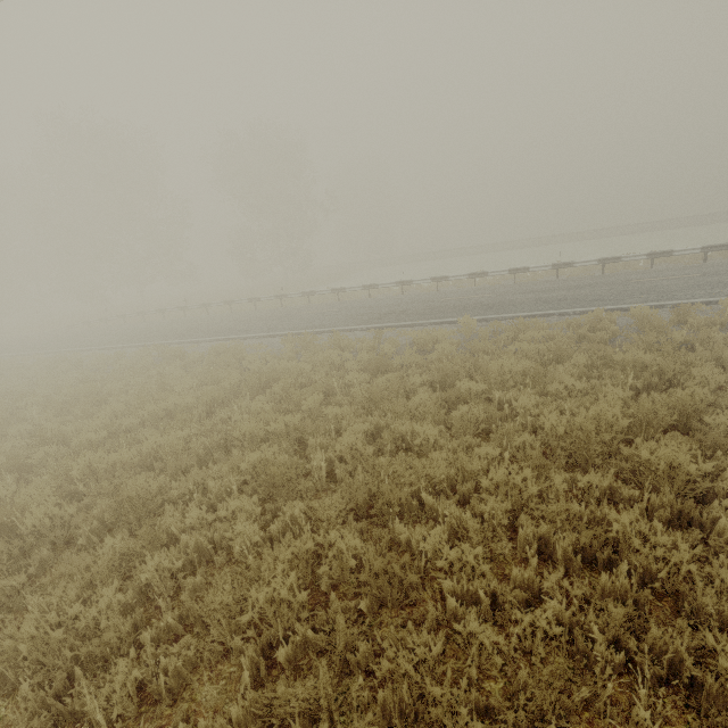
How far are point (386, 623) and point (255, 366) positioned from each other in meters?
8.58

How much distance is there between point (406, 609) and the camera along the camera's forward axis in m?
3.59

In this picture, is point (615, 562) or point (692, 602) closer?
point (692, 602)

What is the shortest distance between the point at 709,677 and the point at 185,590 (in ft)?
15.0

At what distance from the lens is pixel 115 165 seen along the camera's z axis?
3322cm

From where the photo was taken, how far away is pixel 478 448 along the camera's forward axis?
542cm

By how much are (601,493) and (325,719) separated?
3714 millimetres

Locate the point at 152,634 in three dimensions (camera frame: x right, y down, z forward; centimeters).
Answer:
(-208, 266, 358)

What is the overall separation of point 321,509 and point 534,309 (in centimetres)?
1119

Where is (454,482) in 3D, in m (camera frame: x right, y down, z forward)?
(1.26, 1.65, 5.06)

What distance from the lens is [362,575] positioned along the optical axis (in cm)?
345

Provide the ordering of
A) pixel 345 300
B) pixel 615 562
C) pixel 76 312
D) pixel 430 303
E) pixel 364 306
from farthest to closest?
pixel 76 312 → pixel 345 300 → pixel 364 306 → pixel 430 303 → pixel 615 562

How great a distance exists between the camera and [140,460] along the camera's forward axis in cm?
659

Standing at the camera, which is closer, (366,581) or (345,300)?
(366,581)

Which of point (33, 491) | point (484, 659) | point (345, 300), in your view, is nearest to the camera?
point (484, 659)

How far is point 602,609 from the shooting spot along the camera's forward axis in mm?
3318

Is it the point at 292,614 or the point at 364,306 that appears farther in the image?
the point at 364,306

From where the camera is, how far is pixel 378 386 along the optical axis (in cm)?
845

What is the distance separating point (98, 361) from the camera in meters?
14.2

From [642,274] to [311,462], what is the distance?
55.0 feet
